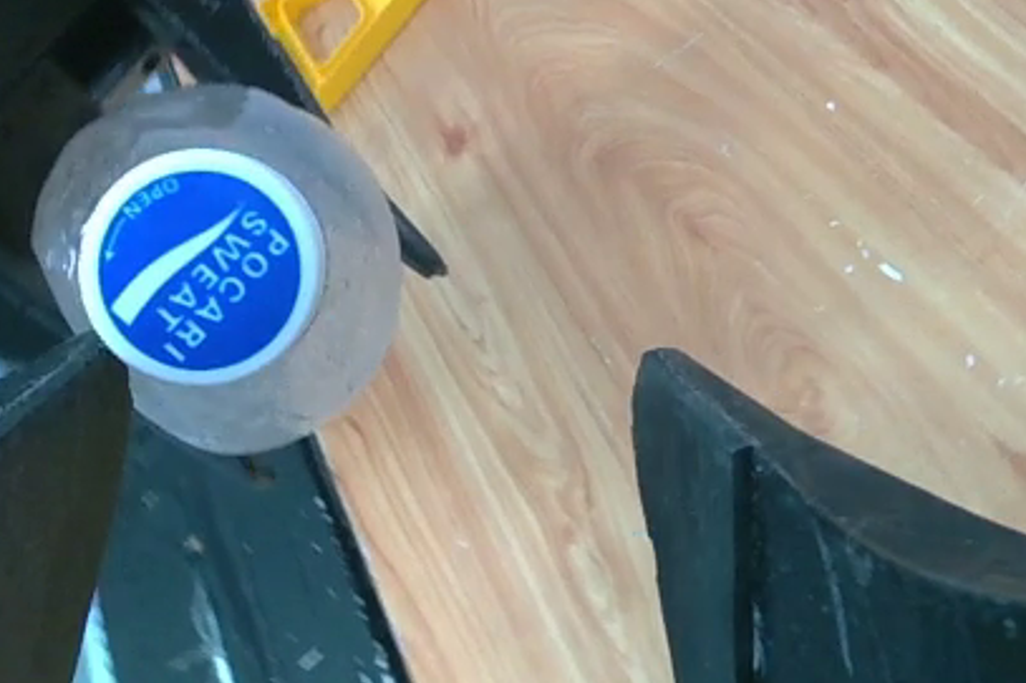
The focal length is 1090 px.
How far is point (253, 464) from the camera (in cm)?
45.6
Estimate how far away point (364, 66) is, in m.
0.532
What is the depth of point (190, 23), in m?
0.203
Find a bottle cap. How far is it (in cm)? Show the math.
Pixel: (205, 248)
Endpoints: (78, 251), (321, 281)
Size in pixels = √((321 - 78)² + (281 - 251)²) = 245 px
Actual size ≈ 2.9 cm
Distance from the camera = focal length × actual size / size in pixels = 1090 × 2.9 / 245 = 12.9 cm
